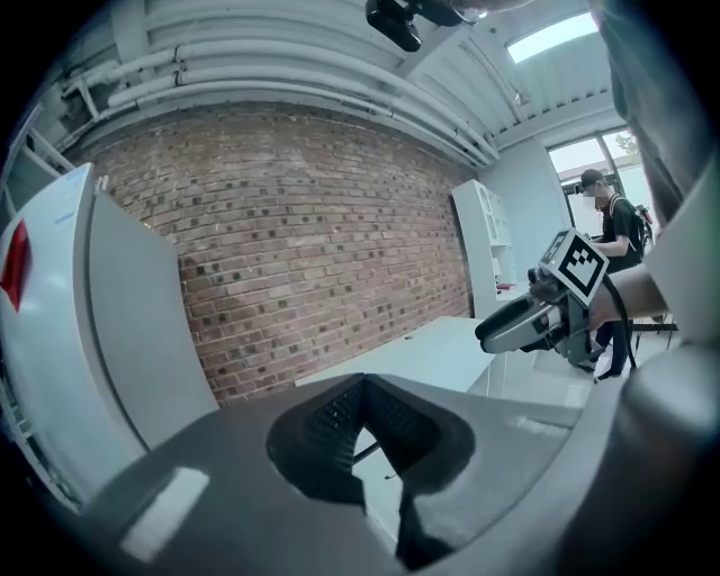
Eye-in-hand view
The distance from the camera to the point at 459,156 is 172.8 cm.
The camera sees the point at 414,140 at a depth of 135.6 cm.
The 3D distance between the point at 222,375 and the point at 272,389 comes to 25.4 cm.
